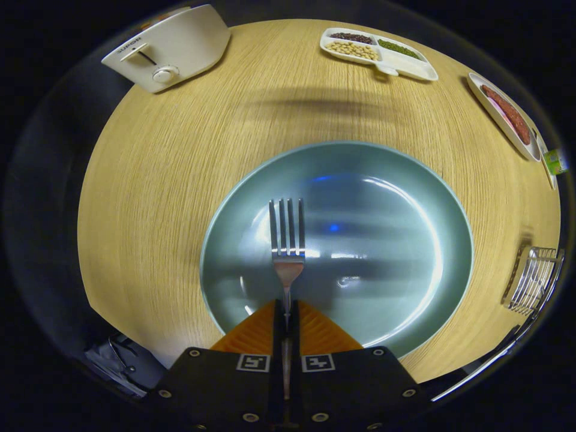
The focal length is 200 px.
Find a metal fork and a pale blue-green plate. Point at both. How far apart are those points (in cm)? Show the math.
Metal fork: pixel (287, 255), depth: about 14.1 cm
Pale blue-green plate: pixel (383, 279), depth: about 13.6 cm
Gap across the image: about 7.9 cm
Depth gap = 14.1 - 13.6 = 0.5 cm
Total distance = sqrt(gap across the image^2 + depth gap^2) = sqrt(7.9^2 + 0.5^2) = 7.9 cm
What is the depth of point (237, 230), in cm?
13.9
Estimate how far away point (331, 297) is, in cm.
14.1
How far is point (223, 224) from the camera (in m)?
0.13
